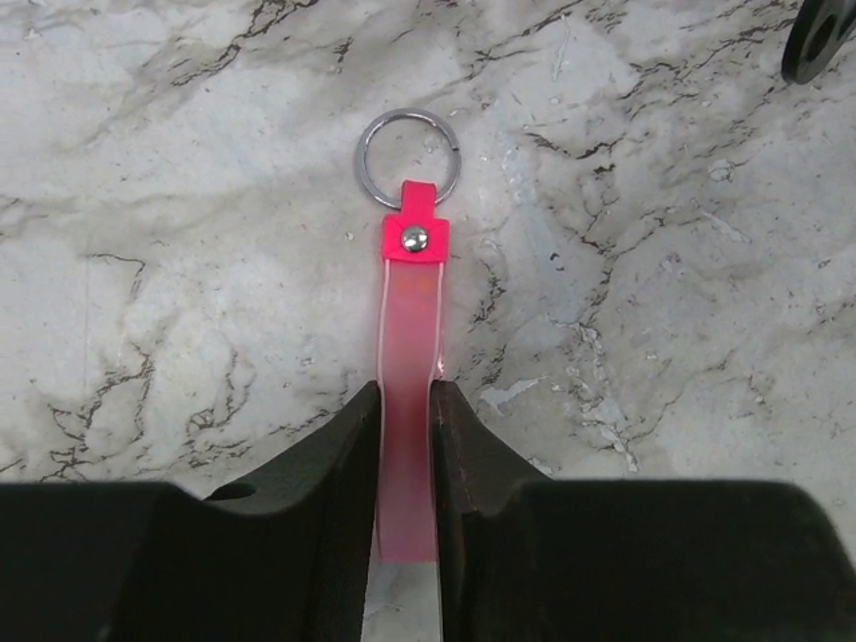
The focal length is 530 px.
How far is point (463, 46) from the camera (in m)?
0.154
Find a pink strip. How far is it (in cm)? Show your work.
Pixel: (408, 355)
Endpoints: (402, 560), (418, 183)
Size in pixels = √((418 - 402)² + (560 - 183)²) = 377 px
Real size ≈ 11.0 cm
Distance from the camera = focal length · real size / size in pixels = 530 · 11.0 / 377 = 15.5 cm
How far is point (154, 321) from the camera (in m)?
0.146
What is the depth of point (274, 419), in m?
0.151
